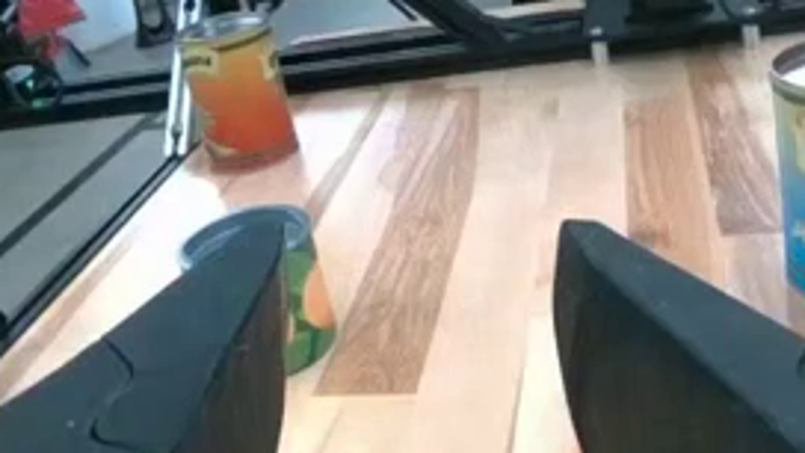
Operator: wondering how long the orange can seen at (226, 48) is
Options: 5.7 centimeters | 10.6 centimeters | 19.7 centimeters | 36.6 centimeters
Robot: 10.6 centimeters
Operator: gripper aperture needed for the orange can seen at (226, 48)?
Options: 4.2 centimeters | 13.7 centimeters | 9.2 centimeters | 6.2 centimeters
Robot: 6.2 centimeters
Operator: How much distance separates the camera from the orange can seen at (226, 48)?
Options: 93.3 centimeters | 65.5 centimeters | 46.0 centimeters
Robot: 65.5 centimeters
